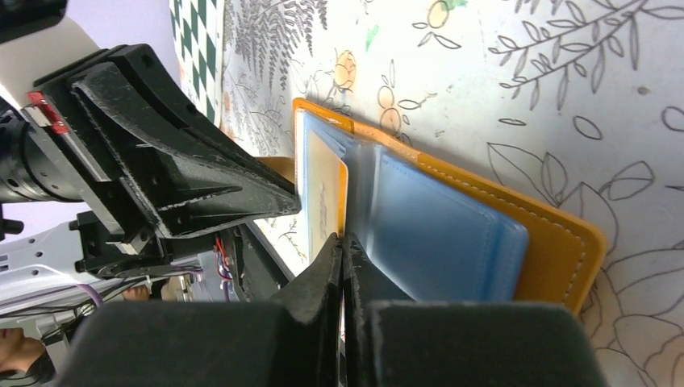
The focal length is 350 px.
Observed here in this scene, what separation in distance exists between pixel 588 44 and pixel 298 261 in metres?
0.212

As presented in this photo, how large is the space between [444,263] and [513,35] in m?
0.069

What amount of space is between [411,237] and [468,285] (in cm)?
2.7

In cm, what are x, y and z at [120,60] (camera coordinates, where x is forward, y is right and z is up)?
(17.2, -11.2, 6.8)

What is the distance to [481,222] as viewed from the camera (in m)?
0.100

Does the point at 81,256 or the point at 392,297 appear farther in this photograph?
the point at 81,256

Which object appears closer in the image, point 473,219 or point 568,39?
point 568,39

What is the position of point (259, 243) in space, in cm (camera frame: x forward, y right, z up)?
(35.9, -8.8, -4.7)

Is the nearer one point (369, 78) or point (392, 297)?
point (392, 297)

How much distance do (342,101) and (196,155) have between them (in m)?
0.081

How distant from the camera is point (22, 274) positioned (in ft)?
1.132

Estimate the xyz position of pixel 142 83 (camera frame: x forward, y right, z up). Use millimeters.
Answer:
(178, -104, 59)

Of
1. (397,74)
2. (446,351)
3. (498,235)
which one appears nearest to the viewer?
(446,351)

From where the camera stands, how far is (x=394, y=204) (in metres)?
0.133

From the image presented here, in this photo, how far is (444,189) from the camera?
11.0 cm

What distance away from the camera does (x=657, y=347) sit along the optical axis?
0.075 metres

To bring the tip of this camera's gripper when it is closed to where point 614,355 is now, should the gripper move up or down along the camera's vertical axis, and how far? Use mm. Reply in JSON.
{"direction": "down", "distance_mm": 19}

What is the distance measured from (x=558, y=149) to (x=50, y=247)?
1.494 feet

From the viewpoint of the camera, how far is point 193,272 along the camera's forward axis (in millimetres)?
763

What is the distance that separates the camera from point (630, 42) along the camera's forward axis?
6.9 cm

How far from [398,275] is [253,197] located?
0.100 meters

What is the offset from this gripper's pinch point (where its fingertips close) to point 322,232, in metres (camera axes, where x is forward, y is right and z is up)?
(0.031, -0.011, 0.000)

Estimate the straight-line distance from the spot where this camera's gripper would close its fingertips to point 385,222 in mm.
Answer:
21

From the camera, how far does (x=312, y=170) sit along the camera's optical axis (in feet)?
0.586

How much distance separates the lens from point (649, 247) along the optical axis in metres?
0.073

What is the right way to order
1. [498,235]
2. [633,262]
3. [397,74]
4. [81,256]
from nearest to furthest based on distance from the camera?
[633,262] → [498,235] → [397,74] → [81,256]

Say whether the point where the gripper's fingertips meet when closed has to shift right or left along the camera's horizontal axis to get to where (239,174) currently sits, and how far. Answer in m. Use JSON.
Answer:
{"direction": "left", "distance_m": 0.057}
